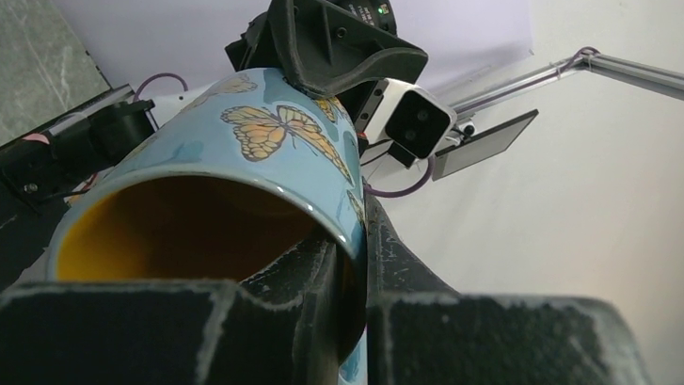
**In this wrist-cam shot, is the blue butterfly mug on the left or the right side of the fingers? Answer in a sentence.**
It's left for the blue butterfly mug.

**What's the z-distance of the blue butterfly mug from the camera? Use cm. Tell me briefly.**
Depth: 10.3 centimeters.

